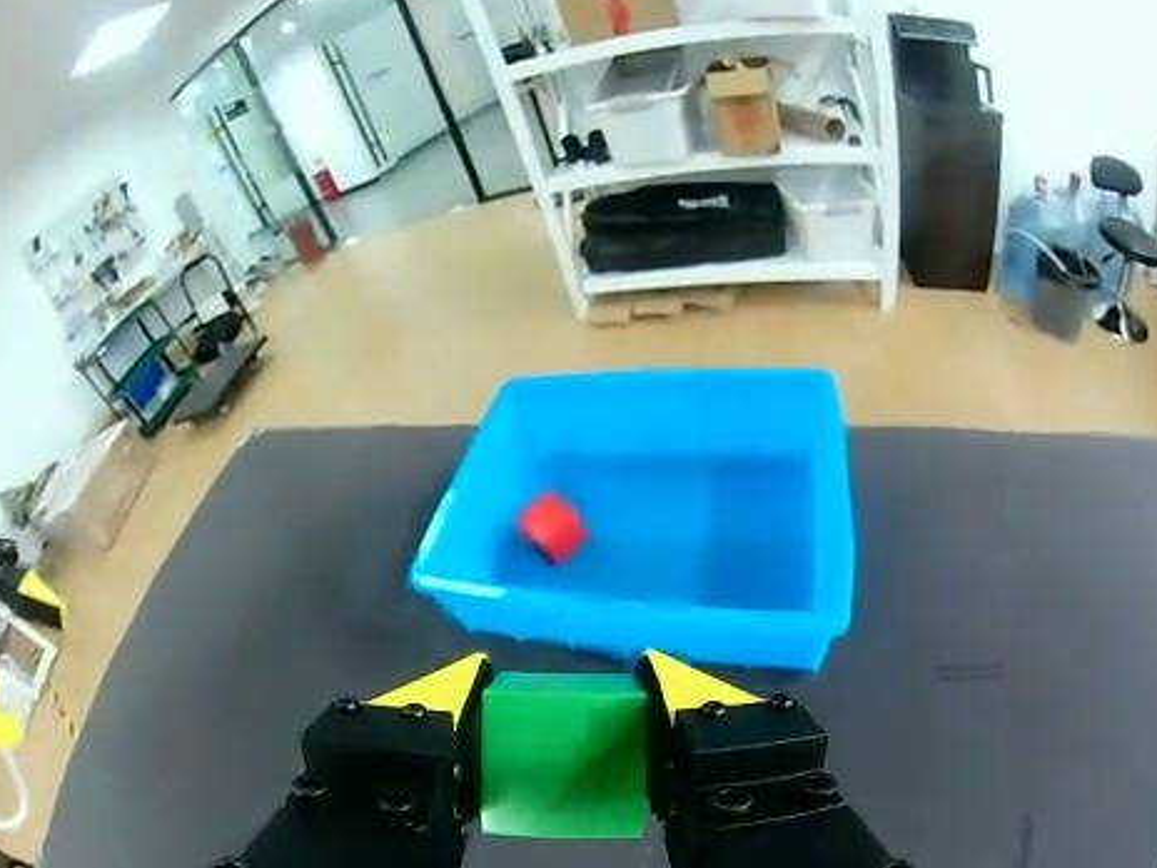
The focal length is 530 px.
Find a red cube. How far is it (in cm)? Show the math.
Pixel: (547, 530)
Edges: (529, 503), (576, 550)
Size in the image = sqrt((576 - 529)^2 + (550 - 503)^2) = 66 px
Real size: about 4.3 cm
Depth = focal length * real size / size in the image = 530 * 4.3 / 66 = 34.5 cm
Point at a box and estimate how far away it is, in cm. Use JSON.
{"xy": [796, 544], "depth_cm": 30.2}
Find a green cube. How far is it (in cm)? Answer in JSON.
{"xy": [562, 759], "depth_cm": 8.7}
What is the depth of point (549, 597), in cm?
24.8
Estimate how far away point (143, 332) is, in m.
2.693
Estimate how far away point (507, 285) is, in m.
2.221
